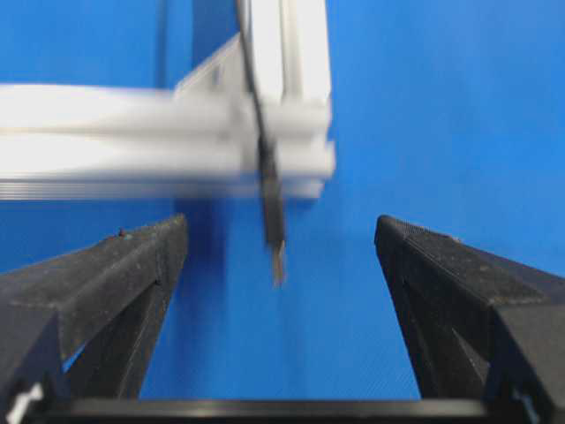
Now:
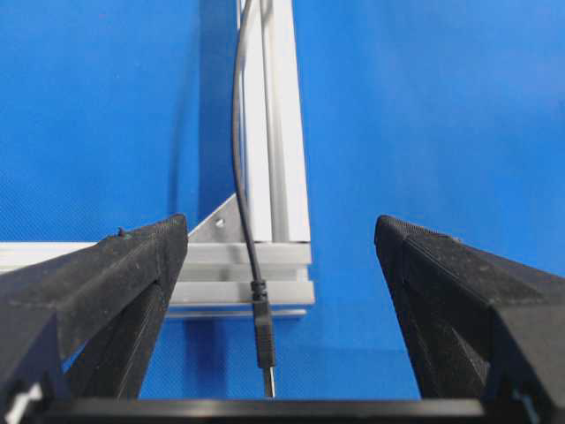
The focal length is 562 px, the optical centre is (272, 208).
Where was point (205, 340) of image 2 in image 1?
[201, 222]
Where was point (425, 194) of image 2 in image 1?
[462, 58]
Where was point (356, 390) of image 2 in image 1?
[383, 281]
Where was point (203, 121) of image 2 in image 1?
out of view
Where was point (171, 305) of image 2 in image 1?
[158, 172]
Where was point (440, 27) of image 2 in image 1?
out of view
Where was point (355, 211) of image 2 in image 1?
[379, 76]
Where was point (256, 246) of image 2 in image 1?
[262, 103]
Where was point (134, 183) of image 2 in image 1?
[111, 39]
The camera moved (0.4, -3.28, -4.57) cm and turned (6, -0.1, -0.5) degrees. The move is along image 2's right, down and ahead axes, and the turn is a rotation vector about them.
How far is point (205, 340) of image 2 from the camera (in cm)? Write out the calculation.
Match in image 1: (201, 222)
Lens distortion: small
With the camera's turn undone = (201, 222) rotated by (-6, 0.1, 0.5) degrees = (201, 281)
Disparity in y = 281 - 340 = -59 px
Pixels from centre = 281 - 208 = 73 px
Depth = (focal length × move down - pixels from centre × move ahead) / disparity = (562 × (-3.28) - 73 × (-4.57)) / (-59) = (-1843.36 - (-333.61)) / (-59) = -1509.75 / (-59) = 25.6 cm
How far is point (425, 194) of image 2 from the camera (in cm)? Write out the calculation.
Match in image 1: (462, 58)
Lens distortion: small
With the camera's turn undone = (462, 58) rotated by (-6, 0.1, 0.5) degrees = (460, 121)
Disparity in y = 121 - 194 = -73 px
Pixels from centre = 121 - 208 = -87 px
Depth = (focal length × move down - pixels from centre × move ahead) / disparity = (562 × (-3.28) - (-87) × (-4.57)) / (-73) = (-1843.36 - 397.59) / (-73) = -2240.95 / (-73) = 30.7 cm
